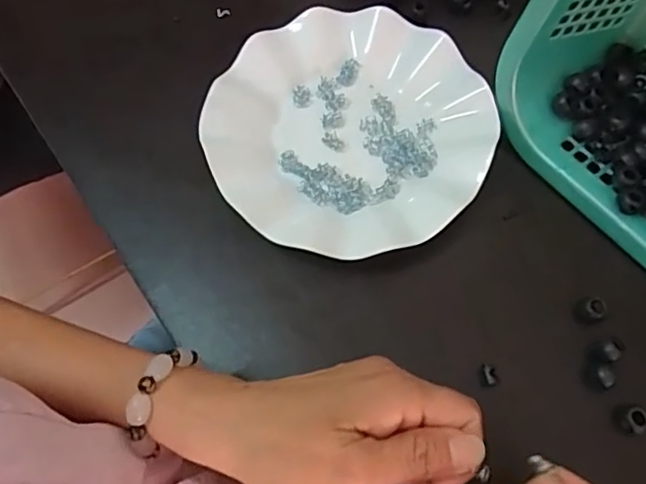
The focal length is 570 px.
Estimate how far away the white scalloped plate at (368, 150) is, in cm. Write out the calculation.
Edge pixels: (198, 133), (501, 133)
Actual size: about 20.4 cm
Apparent size = 501 - 198 = 303 px
Distance = focal length * actual size / apparent size = 570 * 20.4 / 303 = 38.4 cm
